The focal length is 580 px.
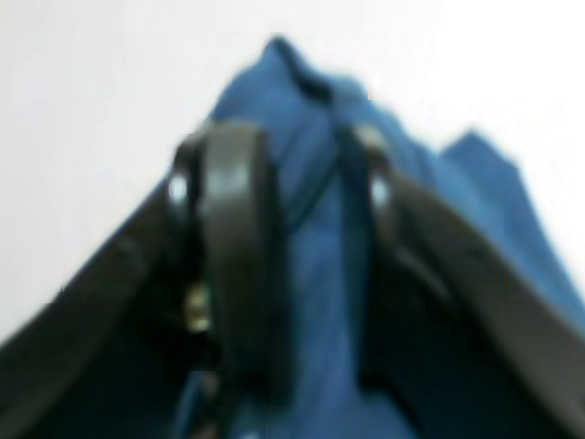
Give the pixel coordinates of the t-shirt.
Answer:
(311, 360)

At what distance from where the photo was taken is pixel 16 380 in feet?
0.201

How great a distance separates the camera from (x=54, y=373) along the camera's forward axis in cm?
6.2

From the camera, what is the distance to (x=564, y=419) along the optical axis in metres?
0.054

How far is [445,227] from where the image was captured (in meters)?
0.086

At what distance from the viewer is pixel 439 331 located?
3.08 inches

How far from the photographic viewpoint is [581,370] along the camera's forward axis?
60 millimetres

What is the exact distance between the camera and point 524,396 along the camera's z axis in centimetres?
5.8
